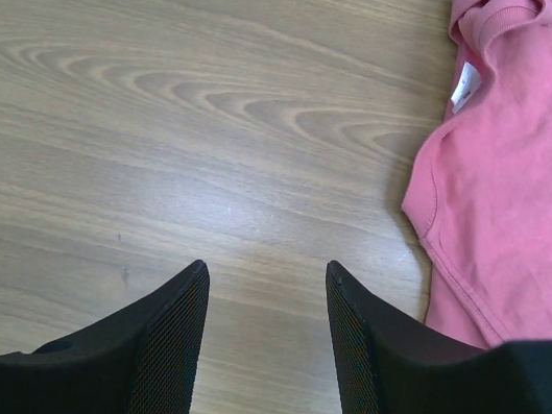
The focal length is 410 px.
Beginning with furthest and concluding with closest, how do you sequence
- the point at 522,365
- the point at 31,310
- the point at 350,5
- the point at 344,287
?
the point at 350,5 → the point at 31,310 → the point at 344,287 → the point at 522,365

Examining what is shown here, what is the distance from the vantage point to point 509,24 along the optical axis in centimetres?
26.7

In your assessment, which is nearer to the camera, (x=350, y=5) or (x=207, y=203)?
(x=207, y=203)

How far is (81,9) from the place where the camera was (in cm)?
28.4

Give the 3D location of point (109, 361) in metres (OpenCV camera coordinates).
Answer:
(-0.027, 0.025, 0.065)

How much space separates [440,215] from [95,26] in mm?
272

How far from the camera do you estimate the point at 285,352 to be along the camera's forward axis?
0.886ft

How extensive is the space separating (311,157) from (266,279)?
3.51 inches

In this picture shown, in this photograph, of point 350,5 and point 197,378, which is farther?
point 350,5

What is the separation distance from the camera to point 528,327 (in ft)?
0.88

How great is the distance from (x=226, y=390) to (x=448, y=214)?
193 mm

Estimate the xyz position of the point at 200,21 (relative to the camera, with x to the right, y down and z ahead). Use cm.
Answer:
(-5.2, -13.0, 28.9)

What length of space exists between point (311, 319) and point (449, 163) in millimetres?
146

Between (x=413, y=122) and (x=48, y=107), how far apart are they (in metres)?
0.25

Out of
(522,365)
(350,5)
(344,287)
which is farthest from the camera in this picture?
(350,5)

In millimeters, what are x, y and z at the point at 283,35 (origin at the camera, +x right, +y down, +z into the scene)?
(5, -121, 292)

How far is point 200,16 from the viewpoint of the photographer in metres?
0.29

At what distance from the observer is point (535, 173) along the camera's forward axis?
0.947 feet

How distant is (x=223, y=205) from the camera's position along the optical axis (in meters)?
0.28

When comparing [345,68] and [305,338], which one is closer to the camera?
[305,338]

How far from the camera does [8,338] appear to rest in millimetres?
260

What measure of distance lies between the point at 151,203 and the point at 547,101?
284 mm

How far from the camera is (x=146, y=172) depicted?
0.28 meters
